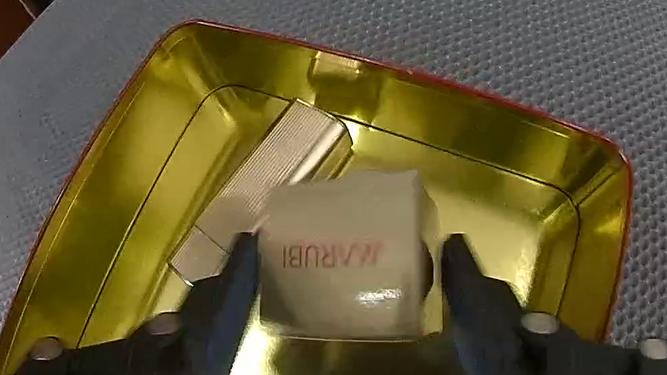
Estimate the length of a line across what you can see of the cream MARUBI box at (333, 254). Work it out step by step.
Physical span ≈ 4.6 cm
Edge pixels: (259, 254), (430, 254)
Span in pixels = 430 - 259 = 171 px
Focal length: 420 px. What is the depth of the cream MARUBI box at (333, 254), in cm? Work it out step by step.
Distance = focal length × physical span / span in pixels = 420 × 4.6 / 171 = 11.3 cm
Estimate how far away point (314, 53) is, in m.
0.144
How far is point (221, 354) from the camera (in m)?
0.075
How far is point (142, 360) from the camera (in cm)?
6.2
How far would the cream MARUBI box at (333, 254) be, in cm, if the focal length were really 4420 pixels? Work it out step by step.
Distance = focal length × physical span / span in pixels = 4420 × 4.6 / 171 = 118.9 cm
